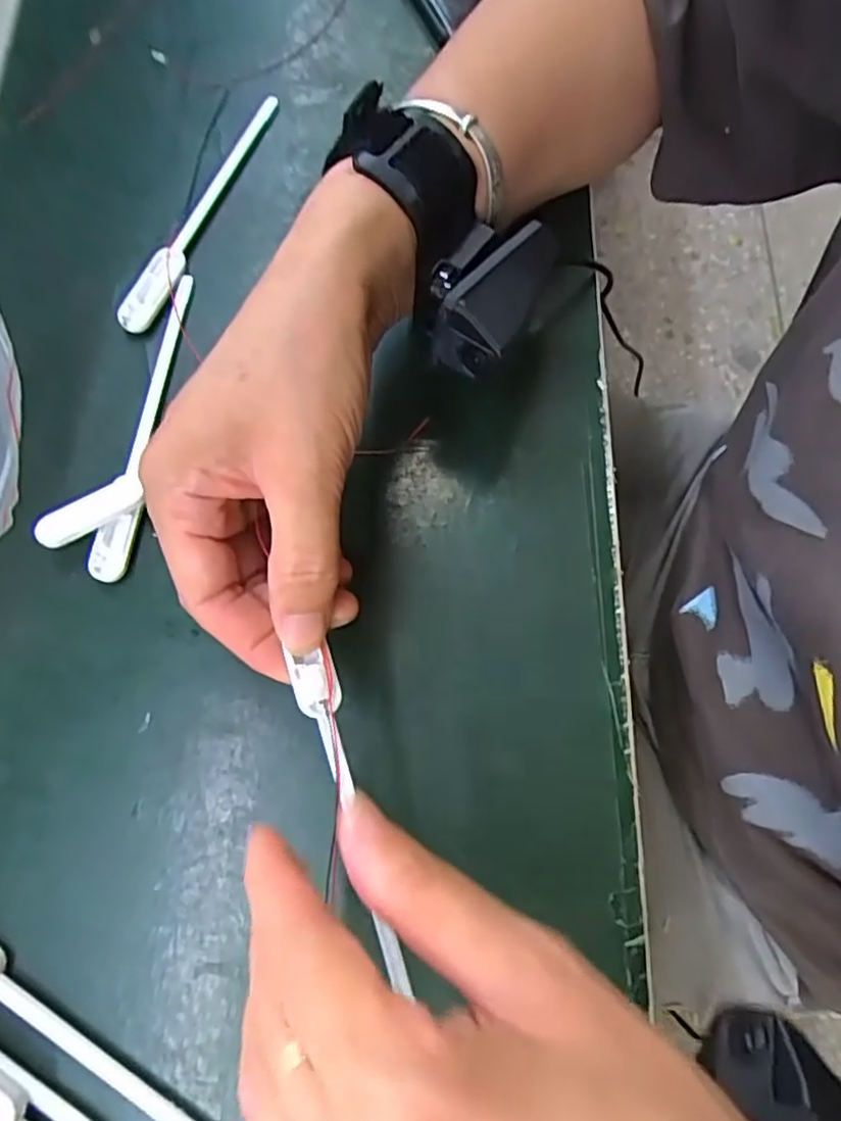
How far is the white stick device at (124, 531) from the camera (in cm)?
29.2
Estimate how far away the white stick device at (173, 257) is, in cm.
32.4
